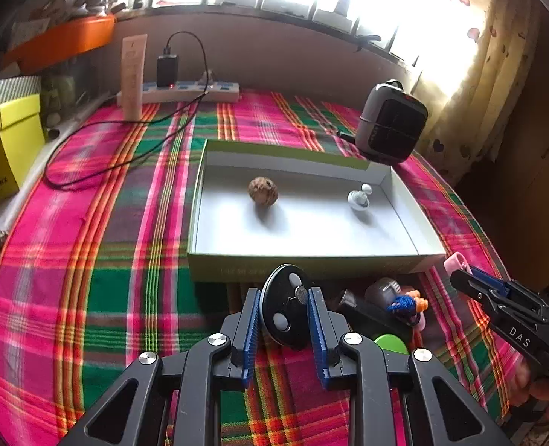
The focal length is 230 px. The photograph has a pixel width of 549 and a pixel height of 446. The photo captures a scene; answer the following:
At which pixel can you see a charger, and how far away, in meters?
[167, 70], 0.347 meters

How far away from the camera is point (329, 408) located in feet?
0.38

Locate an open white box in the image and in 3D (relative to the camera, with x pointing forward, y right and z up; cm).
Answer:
(314, 260), at (15.4, 2.7, -2.5)

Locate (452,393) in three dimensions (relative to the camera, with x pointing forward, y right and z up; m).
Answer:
(0.039, 0.053, -0.050)

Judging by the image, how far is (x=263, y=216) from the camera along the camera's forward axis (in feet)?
0.71

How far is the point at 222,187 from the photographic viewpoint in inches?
9.06

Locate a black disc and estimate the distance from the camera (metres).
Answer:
(284, 307), 0.109 metres

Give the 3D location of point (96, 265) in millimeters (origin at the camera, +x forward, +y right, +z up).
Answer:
(145, -144, -32)

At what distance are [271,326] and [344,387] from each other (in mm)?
48

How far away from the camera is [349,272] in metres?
0.18

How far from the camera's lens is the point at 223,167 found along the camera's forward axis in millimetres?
252

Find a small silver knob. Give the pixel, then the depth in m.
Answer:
(359, 199), 0.242 m

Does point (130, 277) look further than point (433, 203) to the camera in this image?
No

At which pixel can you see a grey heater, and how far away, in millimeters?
(393, 128), 327 millimeters

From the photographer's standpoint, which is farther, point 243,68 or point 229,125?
point 243,68

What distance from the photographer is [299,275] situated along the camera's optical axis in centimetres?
12.5

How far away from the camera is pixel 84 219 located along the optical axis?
0.17m

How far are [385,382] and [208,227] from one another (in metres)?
0.17

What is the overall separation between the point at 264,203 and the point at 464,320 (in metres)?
0.26

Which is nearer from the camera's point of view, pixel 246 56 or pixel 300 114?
pixel 300 114

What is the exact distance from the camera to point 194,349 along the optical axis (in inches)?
2.70

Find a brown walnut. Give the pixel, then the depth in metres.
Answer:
(263,191), 0.206 metres

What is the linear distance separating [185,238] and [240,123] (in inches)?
9.17
